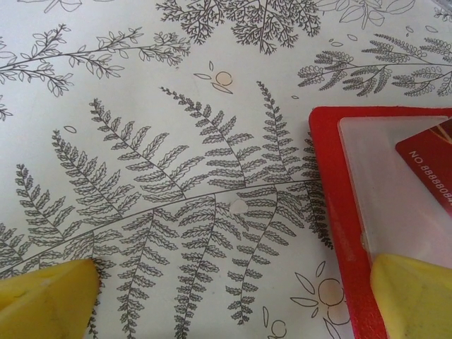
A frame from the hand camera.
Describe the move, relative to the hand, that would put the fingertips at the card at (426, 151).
Right 7.6 centimeters, up 3.2 centimeters, forward 3.1 centimeters

